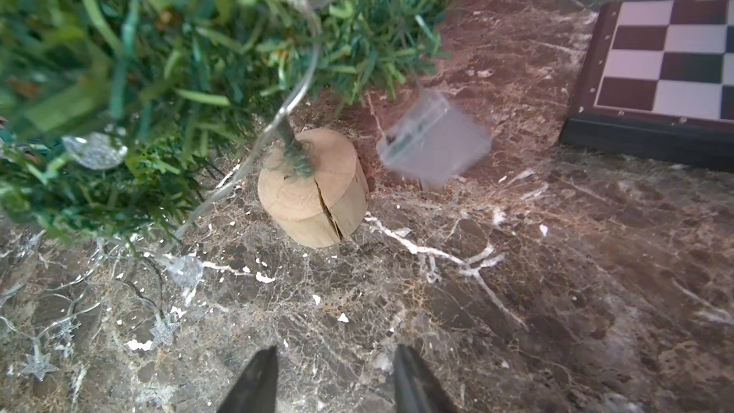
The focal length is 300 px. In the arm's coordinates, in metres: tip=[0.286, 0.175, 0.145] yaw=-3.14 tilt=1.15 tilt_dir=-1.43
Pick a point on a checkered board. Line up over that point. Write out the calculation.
Checkered board: at (664, 100)
Where the gripper would land: (389, 405)
Gap right in the picture: about 0.221 m
Gap up in the picture: about 0.165 m
Picture right, in the arm's axes = (cos(yaw), sin(yaw)) = (cos(-3.14), sin(-3.14)) = (-1.000, -0.002)
Picture up, in the arm's axes = (-sin(yaw), cos(yaw)) = (0.002, -1.000)
Move = gap right * picture right + gap up * picture up = 0.221 * (-1.000, -0.002) + 0.165 * (0.002, -1.000) = (-0.221, -0.165) m
New position = tip + move = (0.286, 0.175) + (-0.221, -0.165) = (0.065, 0.010) m
Length of the move = sqrt((-0.221)^2 + (-0.165)^2) = 0.276 m
Lined up to begin with (within 0.02 m)? 0.276 >= 0.02, so no
